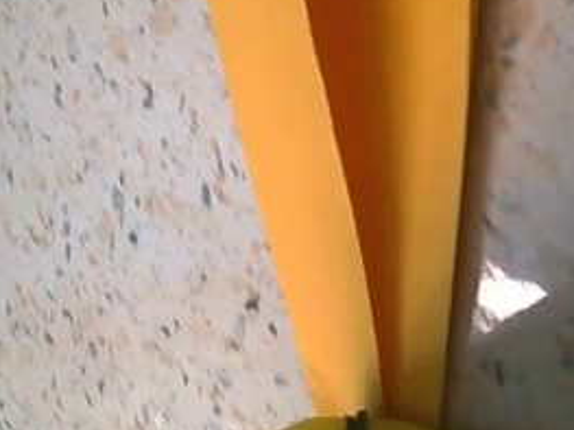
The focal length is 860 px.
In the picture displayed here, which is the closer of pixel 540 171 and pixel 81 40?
pixel 540 171

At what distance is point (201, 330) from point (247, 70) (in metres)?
0.039

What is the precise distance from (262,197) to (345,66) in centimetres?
2.2

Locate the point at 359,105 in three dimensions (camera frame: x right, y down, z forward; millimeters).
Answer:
(7, -11, 86)

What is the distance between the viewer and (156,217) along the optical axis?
123 mm

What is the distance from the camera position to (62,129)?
137mm

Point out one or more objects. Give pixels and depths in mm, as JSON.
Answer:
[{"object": "sheet", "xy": [380, 55], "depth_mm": 84}]

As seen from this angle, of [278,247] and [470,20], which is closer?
[470,20]

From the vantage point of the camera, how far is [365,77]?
8.5cm

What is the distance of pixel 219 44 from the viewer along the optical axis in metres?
0.102

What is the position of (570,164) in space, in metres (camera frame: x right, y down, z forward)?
(0.025, -0.004, 0.075)

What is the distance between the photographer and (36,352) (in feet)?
0.510

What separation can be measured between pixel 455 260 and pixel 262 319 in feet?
0.104

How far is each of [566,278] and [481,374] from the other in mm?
15

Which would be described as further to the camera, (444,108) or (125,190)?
(125,190)

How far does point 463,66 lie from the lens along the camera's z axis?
7.9 cm

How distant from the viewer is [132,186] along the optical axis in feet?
0.413

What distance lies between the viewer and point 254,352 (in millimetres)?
112
